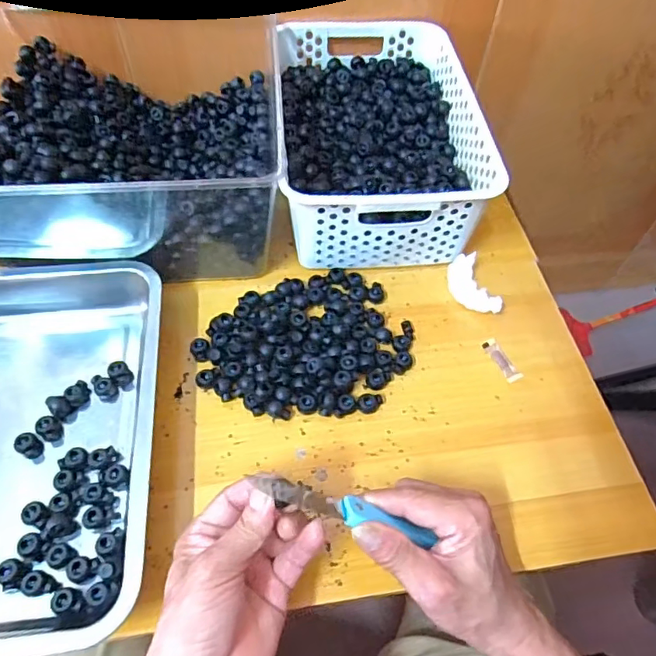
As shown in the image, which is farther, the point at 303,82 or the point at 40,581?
the point at 303,82

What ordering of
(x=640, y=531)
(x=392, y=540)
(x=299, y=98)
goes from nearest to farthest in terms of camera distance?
(x=392, y=540) < (x=640, y=531) < (x=299, y=98)

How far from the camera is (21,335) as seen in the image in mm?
506

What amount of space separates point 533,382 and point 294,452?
0.755ft

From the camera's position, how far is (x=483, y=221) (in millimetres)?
612

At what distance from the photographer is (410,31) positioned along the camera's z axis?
632mm

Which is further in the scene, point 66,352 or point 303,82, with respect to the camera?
point 303,82

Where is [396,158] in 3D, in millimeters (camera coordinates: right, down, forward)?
(74, -182, 566)

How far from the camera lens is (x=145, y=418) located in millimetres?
408

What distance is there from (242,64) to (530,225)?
0.57 m

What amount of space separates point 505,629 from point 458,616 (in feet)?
0.13

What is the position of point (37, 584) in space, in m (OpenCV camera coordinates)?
(-0.205, 0.181, 0.372)

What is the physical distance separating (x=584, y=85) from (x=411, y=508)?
70.0 centimetres

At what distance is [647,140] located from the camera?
84.2cm

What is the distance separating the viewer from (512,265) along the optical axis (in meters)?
0.57

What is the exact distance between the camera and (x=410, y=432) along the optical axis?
0.46 meters

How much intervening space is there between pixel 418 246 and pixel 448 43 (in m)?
0.27

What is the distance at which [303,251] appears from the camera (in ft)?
1.73

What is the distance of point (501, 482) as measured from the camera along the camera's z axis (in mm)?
434

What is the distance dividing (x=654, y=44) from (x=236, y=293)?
0.67 metres

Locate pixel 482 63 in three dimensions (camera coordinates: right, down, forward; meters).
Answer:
(0.202, -0.346, 0.688)

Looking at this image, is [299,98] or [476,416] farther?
[299,98]

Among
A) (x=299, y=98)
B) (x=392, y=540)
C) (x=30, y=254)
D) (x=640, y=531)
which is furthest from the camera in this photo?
(x=299, y=98)
